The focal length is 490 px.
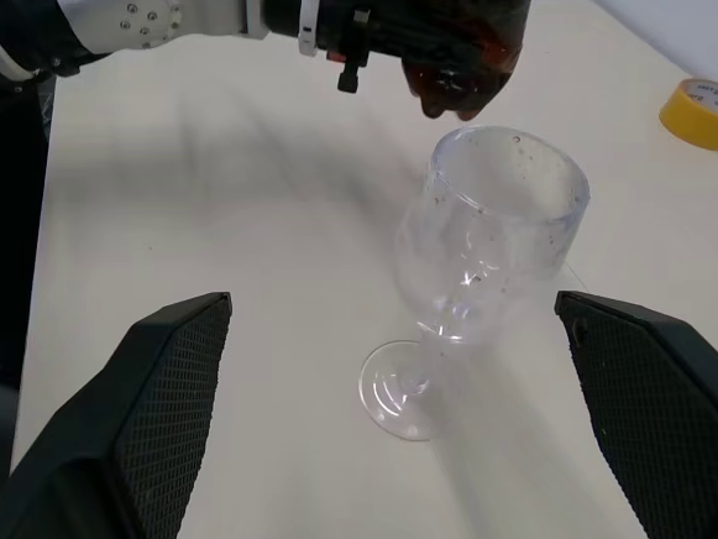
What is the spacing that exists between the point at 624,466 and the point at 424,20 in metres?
0.277

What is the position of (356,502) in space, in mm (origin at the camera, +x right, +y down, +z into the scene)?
(-1, 127, 267)

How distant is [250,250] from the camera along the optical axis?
14.33 inches

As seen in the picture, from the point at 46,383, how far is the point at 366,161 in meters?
0.304

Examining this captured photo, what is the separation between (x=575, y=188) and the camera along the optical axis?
182mm

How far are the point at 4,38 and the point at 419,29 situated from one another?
24.8 cm

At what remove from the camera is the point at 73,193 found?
373 mm

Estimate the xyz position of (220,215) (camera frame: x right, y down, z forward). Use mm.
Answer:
(-109, -42, 381)

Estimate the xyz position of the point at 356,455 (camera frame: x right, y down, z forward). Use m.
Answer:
(-0.001, 0.107, 0.283)

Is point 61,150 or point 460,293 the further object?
point 61,150

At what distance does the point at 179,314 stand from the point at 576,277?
36.9 centimetres

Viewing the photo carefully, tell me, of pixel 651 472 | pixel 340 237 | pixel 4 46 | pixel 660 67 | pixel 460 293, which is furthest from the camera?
pixel 660 67

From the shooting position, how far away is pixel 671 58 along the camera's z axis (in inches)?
27.35

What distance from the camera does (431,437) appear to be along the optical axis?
0.972 feet

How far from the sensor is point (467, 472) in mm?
287

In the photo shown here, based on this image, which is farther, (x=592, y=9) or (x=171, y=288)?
(x=592, y=9)

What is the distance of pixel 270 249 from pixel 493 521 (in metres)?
0.230

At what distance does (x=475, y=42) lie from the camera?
294 mm

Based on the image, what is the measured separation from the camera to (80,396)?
2.52 inches

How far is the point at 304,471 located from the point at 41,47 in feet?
0.975

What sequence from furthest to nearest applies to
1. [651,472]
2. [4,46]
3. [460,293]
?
[4,46]
[460,293]
[651,472]

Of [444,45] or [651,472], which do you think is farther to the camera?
[444,45]

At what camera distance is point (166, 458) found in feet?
0.224
